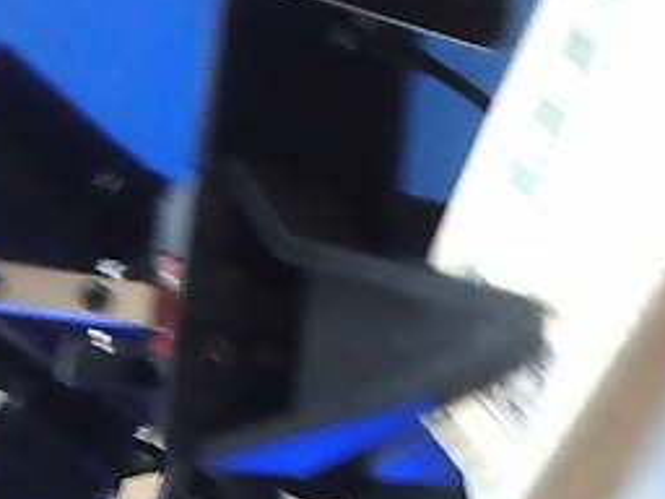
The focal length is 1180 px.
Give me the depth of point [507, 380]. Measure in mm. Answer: The camera is 198 mm from point [507, 380].
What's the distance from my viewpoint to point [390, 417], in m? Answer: 0.212 m from the camera.
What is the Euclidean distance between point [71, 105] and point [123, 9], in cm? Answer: Estimated: 24.1 cm.
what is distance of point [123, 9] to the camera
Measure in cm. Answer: That's 56.1 cm.
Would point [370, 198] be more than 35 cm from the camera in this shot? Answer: no
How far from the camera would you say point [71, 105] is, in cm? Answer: It's about 33.1 cm away.
